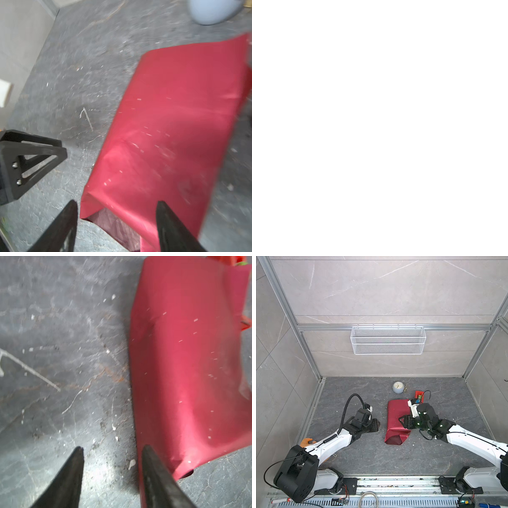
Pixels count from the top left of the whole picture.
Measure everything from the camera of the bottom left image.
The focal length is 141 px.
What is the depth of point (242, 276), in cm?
17.8
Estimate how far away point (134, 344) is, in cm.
18.4
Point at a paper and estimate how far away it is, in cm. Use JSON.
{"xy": [189, 365], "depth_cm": 13.8}
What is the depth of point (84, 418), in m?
0.17
